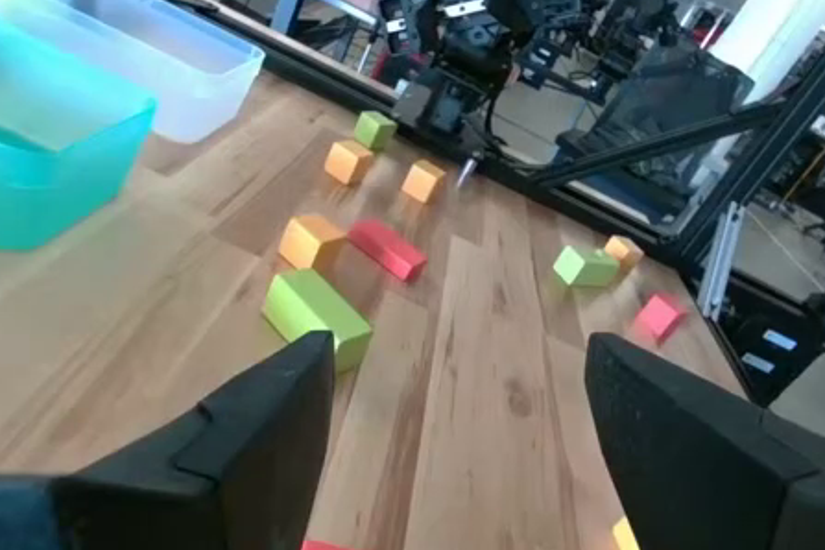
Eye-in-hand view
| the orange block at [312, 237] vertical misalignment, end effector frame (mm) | down: 67 |
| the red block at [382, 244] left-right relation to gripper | left |
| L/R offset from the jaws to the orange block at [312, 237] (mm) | left: 81 |
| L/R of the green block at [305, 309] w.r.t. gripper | left |
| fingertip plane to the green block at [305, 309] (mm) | 209 |
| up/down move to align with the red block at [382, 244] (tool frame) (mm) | down: 93 |
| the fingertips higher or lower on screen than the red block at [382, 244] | lower |
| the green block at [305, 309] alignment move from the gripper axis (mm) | left: 74 / down: 86 |
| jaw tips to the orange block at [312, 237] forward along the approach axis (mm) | 283 |
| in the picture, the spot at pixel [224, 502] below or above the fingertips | below |
